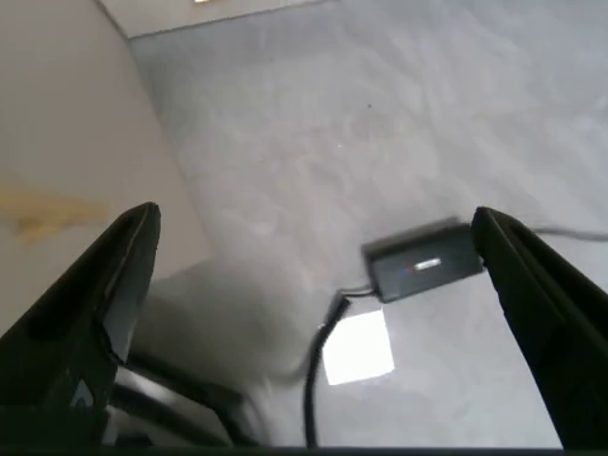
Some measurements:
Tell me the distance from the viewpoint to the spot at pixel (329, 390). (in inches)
31.0 inches
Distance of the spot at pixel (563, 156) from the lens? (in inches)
32.7 inches
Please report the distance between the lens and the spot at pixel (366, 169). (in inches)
31.8 inches
